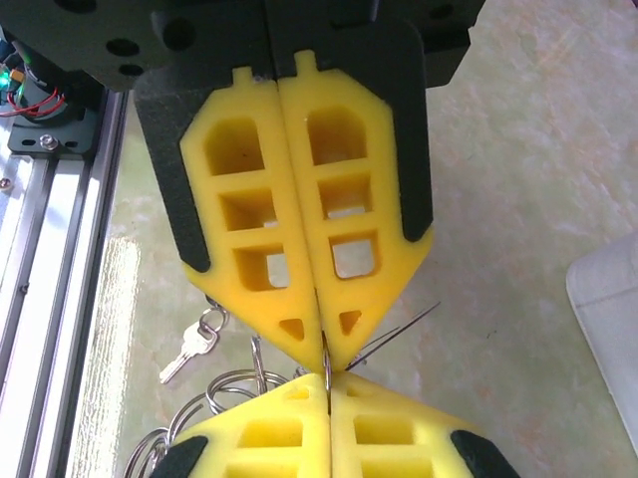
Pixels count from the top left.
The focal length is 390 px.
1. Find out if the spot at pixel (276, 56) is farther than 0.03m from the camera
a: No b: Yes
b
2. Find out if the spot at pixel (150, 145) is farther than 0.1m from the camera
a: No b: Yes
a
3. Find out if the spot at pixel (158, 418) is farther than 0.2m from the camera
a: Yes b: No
a
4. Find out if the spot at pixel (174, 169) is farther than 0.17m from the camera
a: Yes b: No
b
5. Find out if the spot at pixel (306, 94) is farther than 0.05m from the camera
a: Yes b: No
a
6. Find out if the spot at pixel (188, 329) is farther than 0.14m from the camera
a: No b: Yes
b
